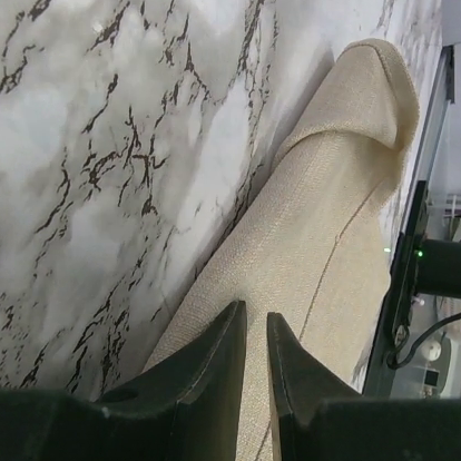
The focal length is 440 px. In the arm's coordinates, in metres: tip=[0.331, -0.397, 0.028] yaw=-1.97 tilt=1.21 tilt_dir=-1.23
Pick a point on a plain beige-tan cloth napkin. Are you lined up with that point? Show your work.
Plain beige-tan cloth napkin: at (304, 257)
Spot straight below the gripper: (247, 320)
Error right in the picture: about 0.048 m
Error up in the picture: about 0.015 m
Picture right, in the arm's axes = (cos(yaw), sin(yaw)) = (cos(-1.97), sin(-1.97)) = (-0.389, -0.921)
Picture up, in the arm's axes = (-sin(yaw), cos(yaw)) = (0.921, -0.389)
Move = error right * picture right + error up * picture up = 0.048 * (-0.389, -0.921) + 0.015 * (0.921, -0.389) = (-0.005, -0.050) m
Goal = tip + move = (0.331, -0.397) + (-0.005, -0.050) = (0.326, -0.447) m
Distance to move = sqrt((-0.005)^2 + (-0.050)^2) = 0.050 m
Lined up (within 0.02 m)? 0.050 >= 0.02, so no
